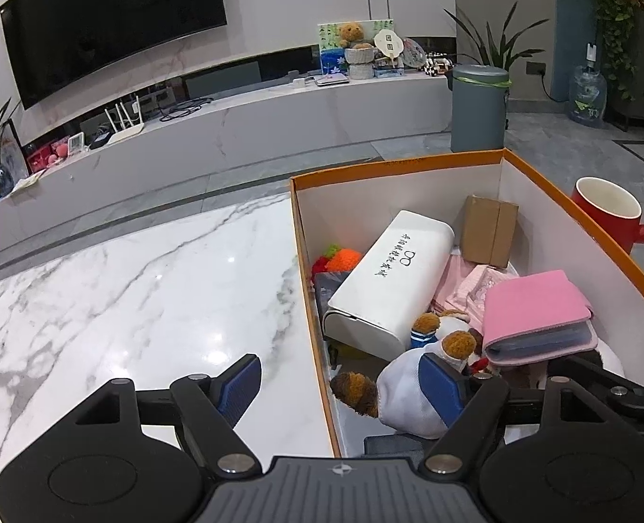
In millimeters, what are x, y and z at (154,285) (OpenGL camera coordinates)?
(-202, -27, -392)

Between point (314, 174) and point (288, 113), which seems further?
point (288, 113)

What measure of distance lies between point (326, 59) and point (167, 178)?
959 mm

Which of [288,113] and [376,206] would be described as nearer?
[376,206]

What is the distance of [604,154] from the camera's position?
4.474ft

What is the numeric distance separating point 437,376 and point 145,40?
178.1cm

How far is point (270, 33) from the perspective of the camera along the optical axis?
56.52 inches

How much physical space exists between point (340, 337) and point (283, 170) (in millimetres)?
1347

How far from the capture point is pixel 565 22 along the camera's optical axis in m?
1.42

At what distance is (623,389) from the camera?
84 millimetres

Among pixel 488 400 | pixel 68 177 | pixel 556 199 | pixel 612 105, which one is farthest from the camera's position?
pixel 612 105

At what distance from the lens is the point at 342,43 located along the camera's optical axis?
1470 millimetres

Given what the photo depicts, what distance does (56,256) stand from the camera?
1.31 metres

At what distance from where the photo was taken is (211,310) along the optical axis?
1.141ft

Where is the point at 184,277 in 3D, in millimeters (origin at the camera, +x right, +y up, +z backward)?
(-162, -17, -395)

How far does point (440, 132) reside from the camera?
1.63 meters

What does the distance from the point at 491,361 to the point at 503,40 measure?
1.82m

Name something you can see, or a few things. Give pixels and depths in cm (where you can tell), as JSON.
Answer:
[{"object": "orange-rimmed box", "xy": [388, 167], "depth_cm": 30.0}, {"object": "long white case", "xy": [388, 276], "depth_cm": 24.7}, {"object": "marble desk", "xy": [118, 300], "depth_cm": 38.1}, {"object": "plush toy", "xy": [407, 395]}]
